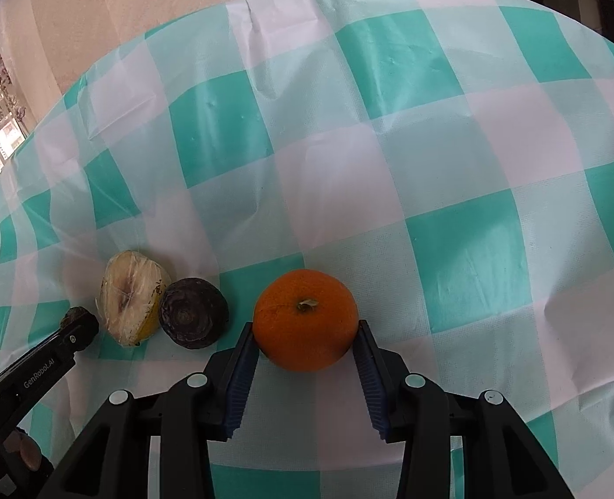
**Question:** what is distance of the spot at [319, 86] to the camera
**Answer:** 12.8cm

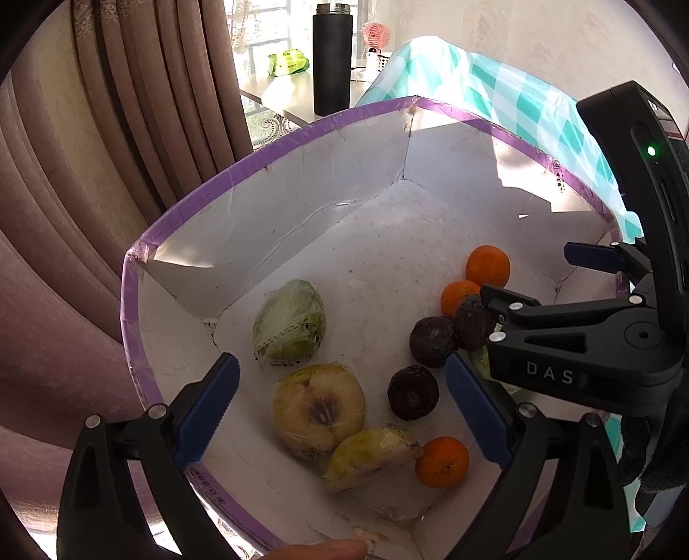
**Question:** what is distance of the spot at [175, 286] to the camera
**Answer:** 16.4cm

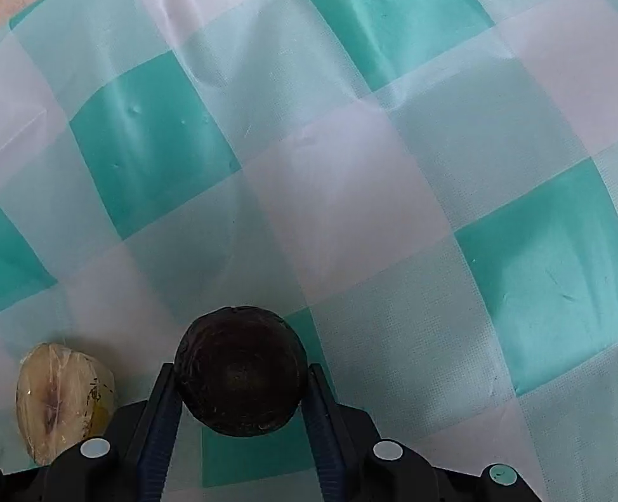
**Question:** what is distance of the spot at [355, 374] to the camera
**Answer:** 12.7cm

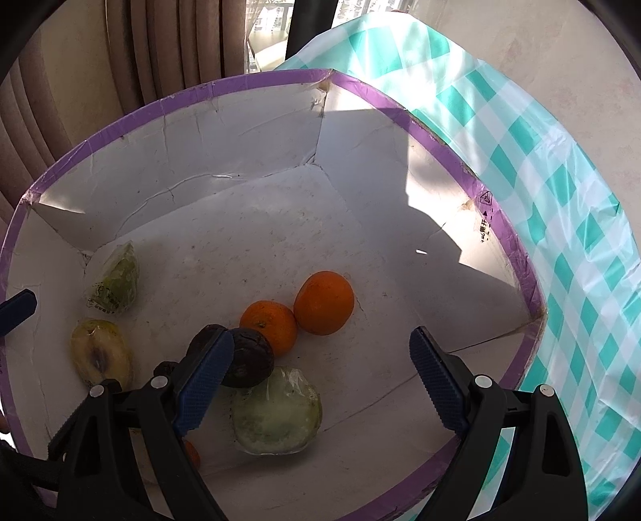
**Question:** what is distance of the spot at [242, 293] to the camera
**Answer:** 19.4cm

